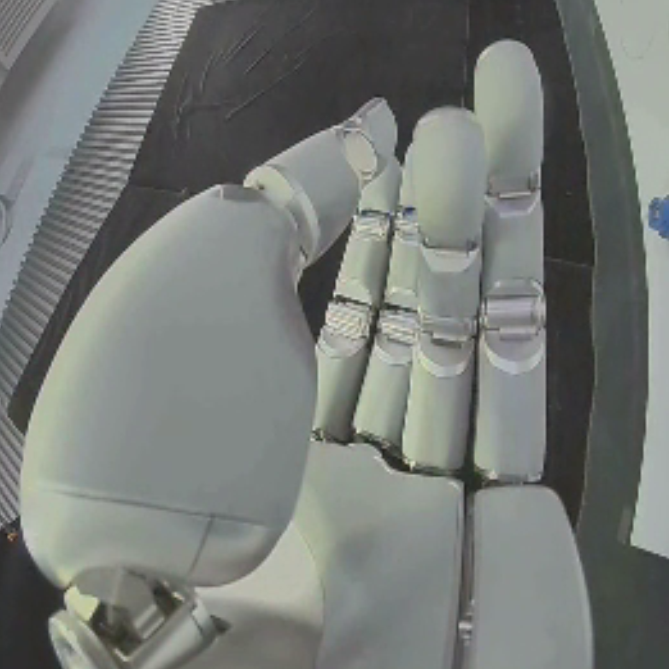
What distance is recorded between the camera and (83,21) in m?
1.356

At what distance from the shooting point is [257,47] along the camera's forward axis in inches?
46.76

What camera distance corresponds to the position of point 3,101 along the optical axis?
46.99 inches

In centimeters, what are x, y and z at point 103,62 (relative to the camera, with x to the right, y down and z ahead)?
(-132.5, -121.7, 144.4)

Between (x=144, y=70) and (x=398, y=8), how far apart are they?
1312 millimetres

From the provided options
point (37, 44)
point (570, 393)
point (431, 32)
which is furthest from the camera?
point (37, 44)

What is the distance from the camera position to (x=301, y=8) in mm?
1170

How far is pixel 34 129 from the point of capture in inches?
51.53

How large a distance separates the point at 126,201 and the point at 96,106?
2.568 ft

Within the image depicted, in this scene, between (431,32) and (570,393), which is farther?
(431,32)

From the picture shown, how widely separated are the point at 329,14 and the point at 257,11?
0.368 m

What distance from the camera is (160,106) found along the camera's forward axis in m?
1.266

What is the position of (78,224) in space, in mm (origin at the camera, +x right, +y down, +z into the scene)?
(-1161, -357, 1269)

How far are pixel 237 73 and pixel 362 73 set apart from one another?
0.531 meters

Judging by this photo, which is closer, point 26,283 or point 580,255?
point 580,255

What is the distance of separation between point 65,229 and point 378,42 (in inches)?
60.22

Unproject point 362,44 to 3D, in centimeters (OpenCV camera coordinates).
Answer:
(12.7, -81.6, 106.5)

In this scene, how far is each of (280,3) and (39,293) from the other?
1544mm

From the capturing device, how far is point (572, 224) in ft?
2.779

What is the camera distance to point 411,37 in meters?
1.024

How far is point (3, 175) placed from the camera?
4.097 feet

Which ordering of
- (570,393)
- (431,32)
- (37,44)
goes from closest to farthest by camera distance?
(570,393)
(431,32)
(37,44)

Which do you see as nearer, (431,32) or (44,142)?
(431,32)
